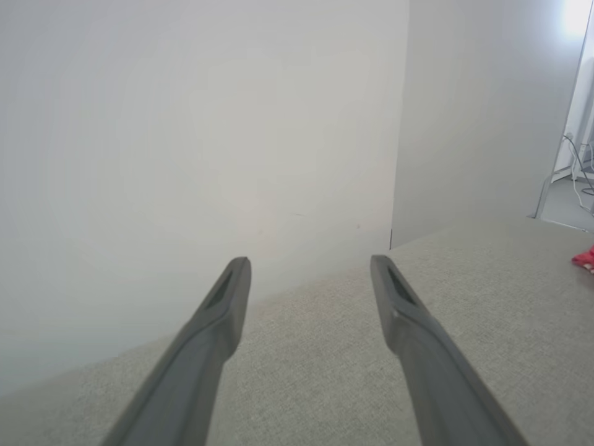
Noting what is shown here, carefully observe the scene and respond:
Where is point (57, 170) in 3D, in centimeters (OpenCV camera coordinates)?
(-27.7, -6.1, 36.2)

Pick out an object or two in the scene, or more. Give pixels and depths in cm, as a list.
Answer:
- white wall (155,155): 41.0 cm

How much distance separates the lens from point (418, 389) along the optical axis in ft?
0.205

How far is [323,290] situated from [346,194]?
31.5 cm

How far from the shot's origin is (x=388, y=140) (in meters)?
0.614

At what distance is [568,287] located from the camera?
0.989ft

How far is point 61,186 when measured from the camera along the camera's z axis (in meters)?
0.368

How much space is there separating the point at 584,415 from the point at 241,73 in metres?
0.495

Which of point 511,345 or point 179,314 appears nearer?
point 511,345

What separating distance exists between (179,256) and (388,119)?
46.0 centimetres

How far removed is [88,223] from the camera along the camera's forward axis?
39.3 centimetres

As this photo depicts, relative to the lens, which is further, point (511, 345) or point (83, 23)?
point (83, 23)

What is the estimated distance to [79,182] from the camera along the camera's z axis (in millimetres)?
376

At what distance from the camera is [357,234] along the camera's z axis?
0.652m

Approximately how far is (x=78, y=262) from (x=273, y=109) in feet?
1.116

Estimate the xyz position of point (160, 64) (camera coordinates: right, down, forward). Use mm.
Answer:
(-164, -191, 377)

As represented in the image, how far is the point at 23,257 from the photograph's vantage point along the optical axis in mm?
367

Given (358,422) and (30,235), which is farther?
(30,235)
